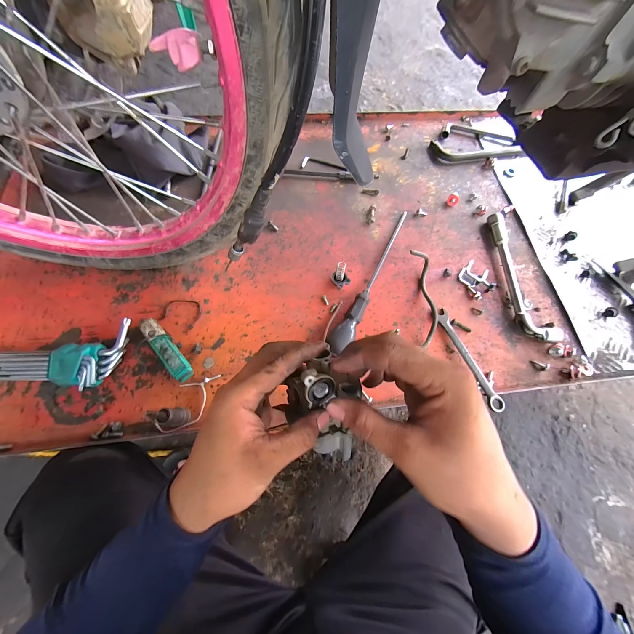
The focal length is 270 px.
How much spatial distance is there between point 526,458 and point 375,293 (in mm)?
729

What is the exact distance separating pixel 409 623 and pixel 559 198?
738mm

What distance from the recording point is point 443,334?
399mm

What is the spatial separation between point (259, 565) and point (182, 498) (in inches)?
24.27

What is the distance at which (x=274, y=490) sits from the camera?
2.210 ft

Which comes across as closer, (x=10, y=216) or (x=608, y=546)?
(x=10, y=216)

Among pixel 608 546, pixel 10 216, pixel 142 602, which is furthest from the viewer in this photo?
pixel 608 546

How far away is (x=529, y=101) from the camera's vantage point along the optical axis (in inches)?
8.06

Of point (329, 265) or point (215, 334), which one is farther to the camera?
point (329, 265)

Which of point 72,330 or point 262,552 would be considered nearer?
point 72,330

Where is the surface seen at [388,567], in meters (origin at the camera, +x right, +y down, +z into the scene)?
(0.105, 0.369, 0.392)

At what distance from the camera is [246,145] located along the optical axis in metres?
0.24

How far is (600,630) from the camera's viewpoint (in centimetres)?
18.9

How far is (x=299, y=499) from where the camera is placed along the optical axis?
26.39 inches

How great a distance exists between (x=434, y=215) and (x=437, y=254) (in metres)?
0.08

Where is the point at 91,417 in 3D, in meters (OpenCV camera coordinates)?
(-0.282, 0.126, 0.334)

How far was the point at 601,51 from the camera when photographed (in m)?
0.17

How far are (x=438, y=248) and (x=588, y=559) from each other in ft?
2.83

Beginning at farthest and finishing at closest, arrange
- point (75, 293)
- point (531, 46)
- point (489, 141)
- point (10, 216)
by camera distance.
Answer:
point (489, 141), point (75, 293), point (10, 216), point (531, 46)

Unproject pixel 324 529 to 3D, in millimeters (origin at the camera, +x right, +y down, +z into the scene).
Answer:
(18, 519, 649)

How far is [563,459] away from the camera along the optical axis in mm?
732

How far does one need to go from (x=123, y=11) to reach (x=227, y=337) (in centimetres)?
31.6

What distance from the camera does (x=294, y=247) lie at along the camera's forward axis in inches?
17.51
